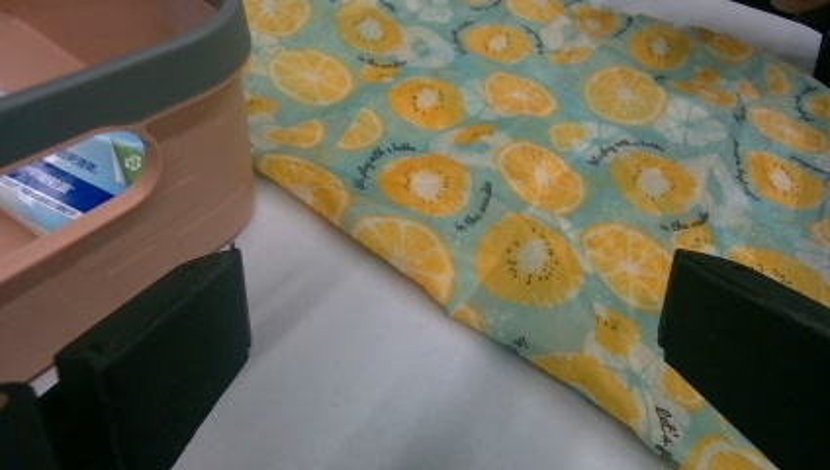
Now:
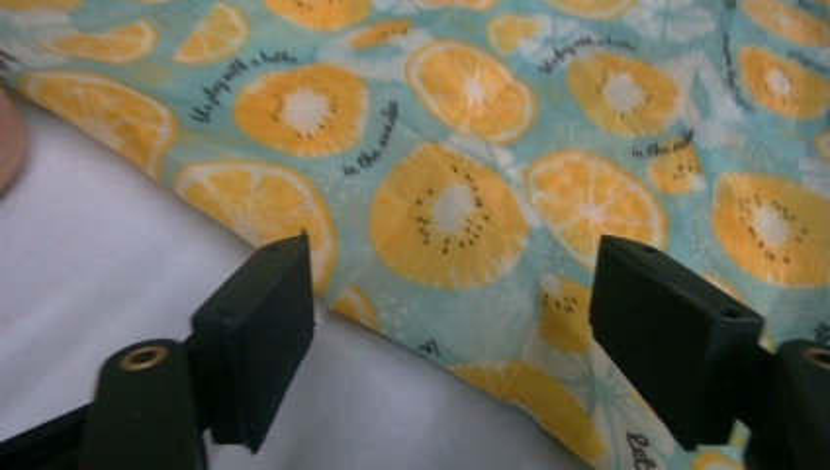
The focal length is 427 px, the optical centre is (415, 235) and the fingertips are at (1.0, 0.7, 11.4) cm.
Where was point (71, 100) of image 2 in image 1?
[288, 172]
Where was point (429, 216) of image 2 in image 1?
[517, 260]
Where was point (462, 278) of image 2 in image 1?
[542, 299]
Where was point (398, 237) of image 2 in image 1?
[495, 272]
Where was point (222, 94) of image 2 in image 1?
[369, 171]
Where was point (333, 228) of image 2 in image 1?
[453, 263]
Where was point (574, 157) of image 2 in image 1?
[616, 227]
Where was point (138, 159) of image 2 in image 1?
[326, 211]
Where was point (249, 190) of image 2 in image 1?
[400, 235]
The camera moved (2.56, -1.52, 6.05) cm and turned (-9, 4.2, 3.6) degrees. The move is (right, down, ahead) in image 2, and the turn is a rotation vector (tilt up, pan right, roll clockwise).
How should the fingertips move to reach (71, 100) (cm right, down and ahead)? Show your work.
Match in image 1: (288, 172)
Lens distortion: small
Without the rotation = (288, 172) rotated by (9, -4.2, -3.6) degrees = (242, 108)
Parallax in x = 242 − 71 = 171 px
Pixels from centre = 242 − 415 = -173 px
Depth = (focal length × move right − pixels from centre × move ahead) ÷ parallax = (427 × 2.56 − (-173) × 6.05) ÷ 171 = (1093.12 − (-1046.65)) ÷ 171 = 2139.77 ÷ 171 = 12.5 cm
Right of the camera = (x − centre x) × depth ÷ focal length = (71 − 415) × 12.5 ÷ 427 = -10.1 cm
Down from the camera = (y − centre y) × depth ÷ focal length = (100 − 235) × 12.5 ÷ 427 = -4.0 cm
From the fingertips = (right, down, depth) − fingertips = (-10.1, -4.0, 12.5) − (1.0, 0.7, 11.4) = (-11.1, -4.7, 1.1) cm
Between the fingers? no
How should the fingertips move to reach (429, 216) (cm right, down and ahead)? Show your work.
Match in image 1: (517, 260)
Lens distortion: small
Without the rotation = (517, 260) rotated by (9, -4.2, -3.6) degrees = (484, 187)
Parallax in x = 484 − 429 = 55 px
Pixels from centre = 484 − 415 = 69 px
Depth = (focal length × move right − pixels from centre × move ahead) ÷ parallax = (427 × 2.56 − 69 × 6.05) ÷ 55 = (1093.12 − 417.45) ÷ 55 = 675.67 ÷ 55 = 12.3 cm
Right of the camera = (x − centre x) × depth ÷ focal length = (429 − 415) × 12.3 ÷ 427 = 0.4 cm
Down from the camera = (y − centre y) × depth ÷ focal length = (216 − 235) × 12.3 ÷ 427 = -0.5 cm
From the fingertips = (right, down, depth) − fingertips = (0.4, -0.5, 12.3) − (1.0, 0.7, 11.4) = (-0.6, -1.2, 0.9) cm
Between the fingers? maybe
